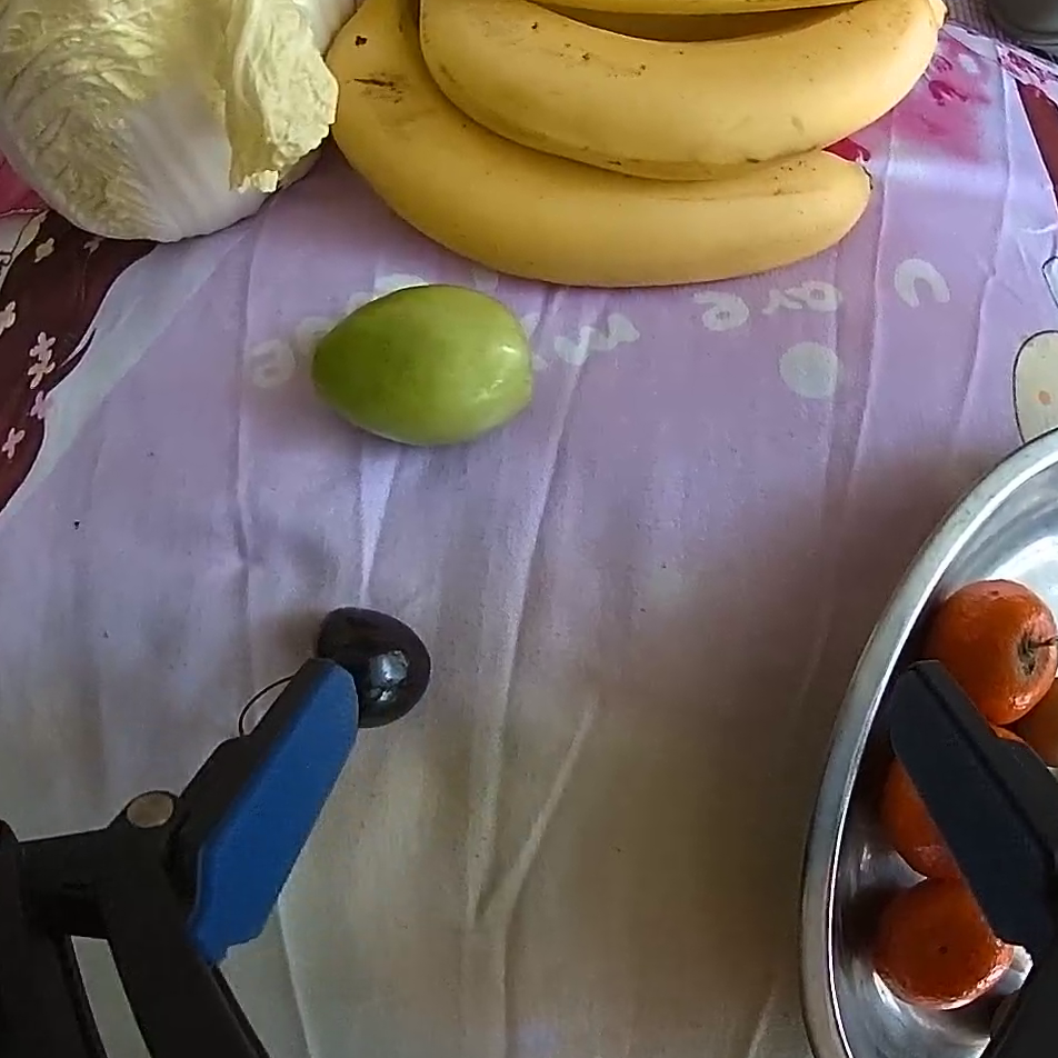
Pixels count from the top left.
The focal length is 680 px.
If someone meant to list the bananas and the green fruit seen at (x=423, y=366) from right to left but mistakenly went left to right, which would they name first, the green fruit seen at (x=423, y=366) or the bananas?
the green fruit

Which of the bananas or the green fruit seen at (x=423, y=366) sits with a smaller gap to the image's upper border?
the bananas

From the camera's view, which side of the bananas faces away from the green fruit seen at (x=423, y=366), right or left, so a sideways reach there won't hit the green fruit seen at (x=423, y=366)?
right

Scanning the photo from top to bottom, which of the bananas or the dark cherry seen at (x=385, y=671) would you reach last?
the dark cherry

